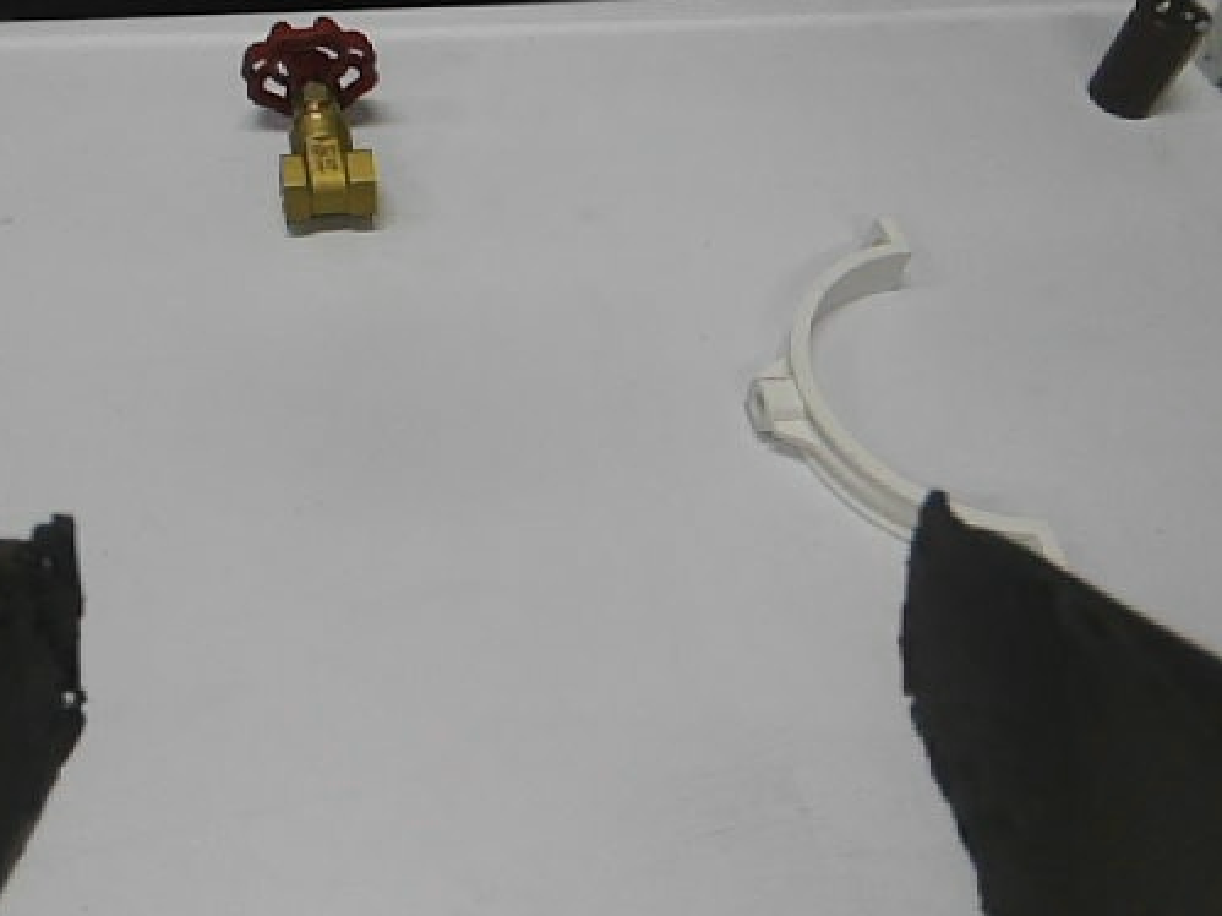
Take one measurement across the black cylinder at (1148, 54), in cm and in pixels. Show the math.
Actual span ≈ 2.9 cm
Endpoints: (1116, 35), (1177, 71)
Span in pixels = √((1177 − 1116)² + (71 − 35)²) = 71 px
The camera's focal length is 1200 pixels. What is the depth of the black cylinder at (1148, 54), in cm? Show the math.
Depth = focal length × actual span ÷ span in pixels = 1200 × 2.9 ÷ 71 = 49.0 cm
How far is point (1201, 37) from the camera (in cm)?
49.7
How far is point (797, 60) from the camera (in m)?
0.535
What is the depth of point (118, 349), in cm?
40.3
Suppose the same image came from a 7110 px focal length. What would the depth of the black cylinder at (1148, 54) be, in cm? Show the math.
Depth = focal length × actual span ÷ span in pixels = 7110 × 2.9 ÷ 71 = 290.4 cm
